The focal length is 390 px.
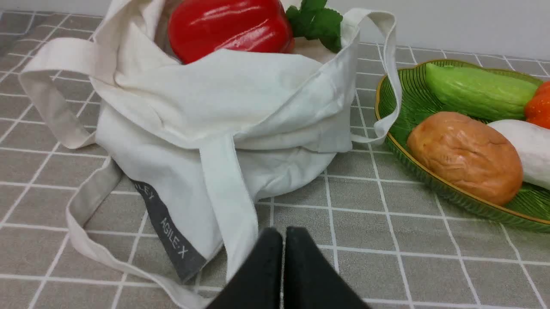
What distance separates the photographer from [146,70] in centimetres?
27.0

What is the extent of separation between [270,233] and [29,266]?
0.740 ft

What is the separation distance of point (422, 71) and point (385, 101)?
0.273 ft

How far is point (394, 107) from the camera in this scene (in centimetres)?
38.2

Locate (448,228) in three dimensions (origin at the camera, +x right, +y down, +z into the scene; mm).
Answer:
(142, 57, 322)

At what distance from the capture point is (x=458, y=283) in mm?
284

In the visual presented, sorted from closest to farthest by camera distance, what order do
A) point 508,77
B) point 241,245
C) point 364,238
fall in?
point 241,245
point 364,238
point 508,77

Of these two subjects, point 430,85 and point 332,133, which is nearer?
point 332,133

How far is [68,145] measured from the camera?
34.1cm

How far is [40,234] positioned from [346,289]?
26.8cm

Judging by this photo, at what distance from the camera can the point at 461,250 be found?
30.7cm

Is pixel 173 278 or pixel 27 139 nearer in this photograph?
pixel 173 278

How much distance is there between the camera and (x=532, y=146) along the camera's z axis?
0.326 metres

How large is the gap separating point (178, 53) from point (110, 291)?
0.567 feet

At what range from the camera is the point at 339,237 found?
0.300 metres

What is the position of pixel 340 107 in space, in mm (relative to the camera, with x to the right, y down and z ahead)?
(48, -39, 288)

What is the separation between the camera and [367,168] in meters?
0.363

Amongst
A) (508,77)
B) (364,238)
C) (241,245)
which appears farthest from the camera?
(508,77)

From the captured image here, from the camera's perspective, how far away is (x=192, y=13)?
0.924 feet

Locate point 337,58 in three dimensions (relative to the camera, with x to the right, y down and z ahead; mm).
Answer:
(43, -72, 276)

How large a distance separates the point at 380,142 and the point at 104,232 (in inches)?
9.96

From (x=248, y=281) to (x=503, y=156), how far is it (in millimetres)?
289
